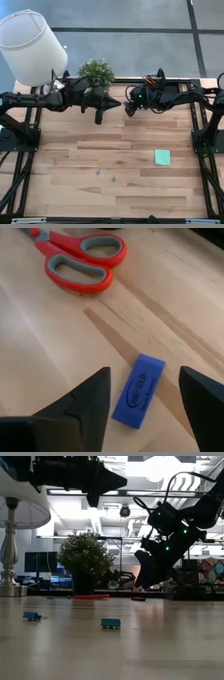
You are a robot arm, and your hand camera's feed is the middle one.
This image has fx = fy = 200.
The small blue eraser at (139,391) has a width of 0.8 inches.
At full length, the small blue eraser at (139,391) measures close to 1.9 inches.
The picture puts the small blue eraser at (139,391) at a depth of 5.4 inches.
